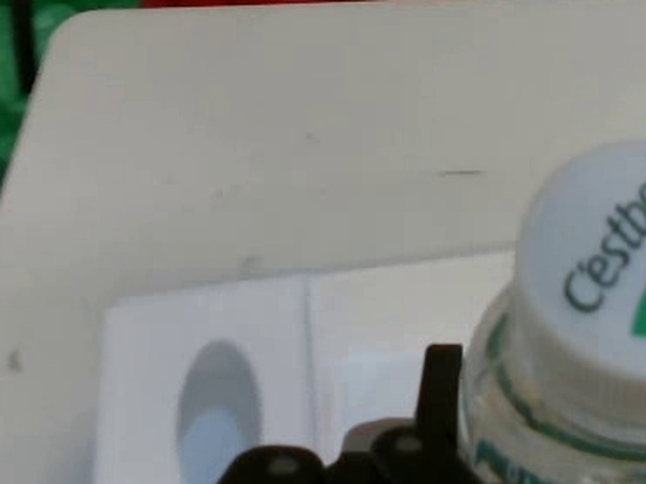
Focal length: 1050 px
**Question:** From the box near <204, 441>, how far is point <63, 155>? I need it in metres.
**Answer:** 0.250 metres

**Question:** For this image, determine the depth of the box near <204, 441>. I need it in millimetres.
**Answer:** 568 millimetres

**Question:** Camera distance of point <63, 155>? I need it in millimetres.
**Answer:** 722 millimetres

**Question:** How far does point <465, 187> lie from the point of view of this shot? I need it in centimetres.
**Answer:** 65.5 centimetres

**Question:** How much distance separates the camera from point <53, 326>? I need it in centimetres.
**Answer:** 63.7 centimetres

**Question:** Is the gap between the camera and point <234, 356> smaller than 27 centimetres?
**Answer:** No

